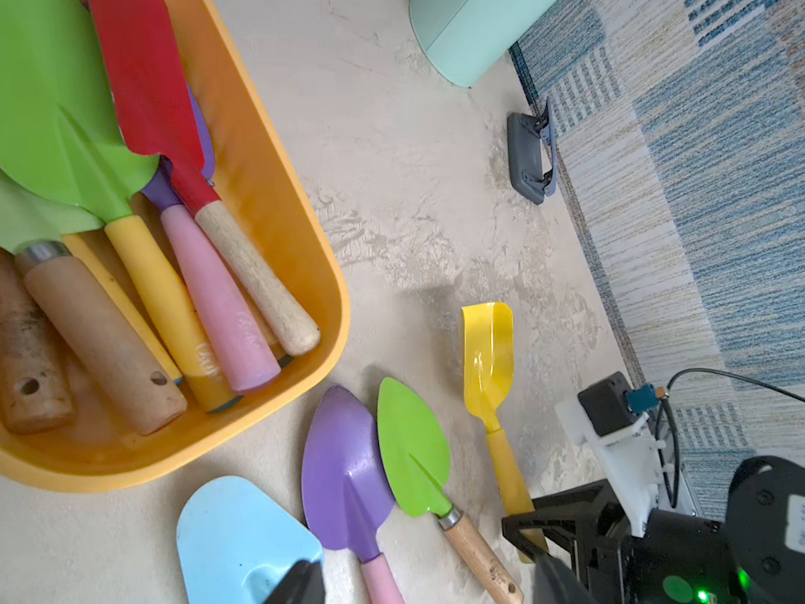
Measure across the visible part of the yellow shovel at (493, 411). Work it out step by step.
True size ≈ 16.3 cm
Opposite edges: (482, 304), (505, 511)
Size in the image = √((505 − 482)² + (511 − 304)²) = 208 px
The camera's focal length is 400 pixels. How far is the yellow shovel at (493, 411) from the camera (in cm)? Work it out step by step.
Distance = focal length × true size / size in the image = 400 × 16.3 / 208 = 31.3 cm
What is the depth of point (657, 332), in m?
0.602
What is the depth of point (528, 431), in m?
0.413
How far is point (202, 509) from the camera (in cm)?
20.7
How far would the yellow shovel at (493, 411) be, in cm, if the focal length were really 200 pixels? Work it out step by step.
Distance = focal length × true size / size in the image = 200 × 16.3 / 208 = 15.7 cm
